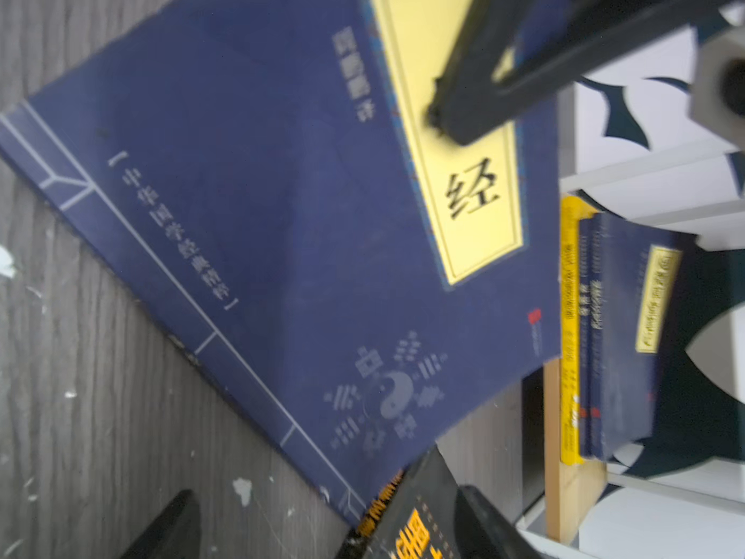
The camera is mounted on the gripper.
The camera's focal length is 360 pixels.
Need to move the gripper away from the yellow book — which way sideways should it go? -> Left.
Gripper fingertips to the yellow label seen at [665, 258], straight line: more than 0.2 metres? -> Yes.
